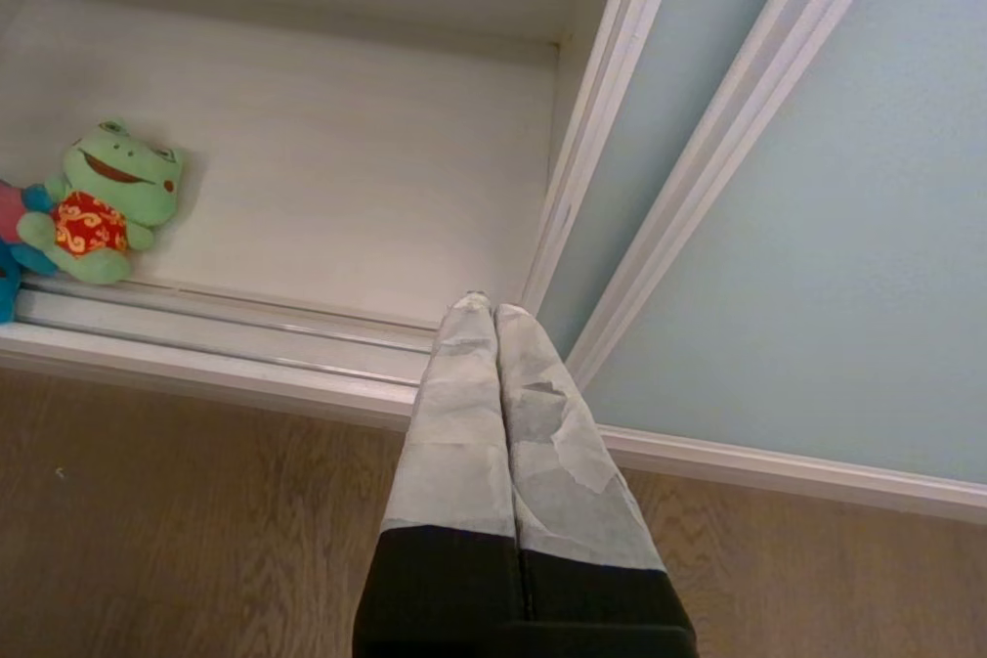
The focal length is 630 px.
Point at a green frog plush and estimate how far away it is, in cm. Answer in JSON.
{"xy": [100, 203], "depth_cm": 70.6}
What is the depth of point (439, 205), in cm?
82.1
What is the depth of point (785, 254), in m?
0.39
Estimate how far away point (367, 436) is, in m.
0.78
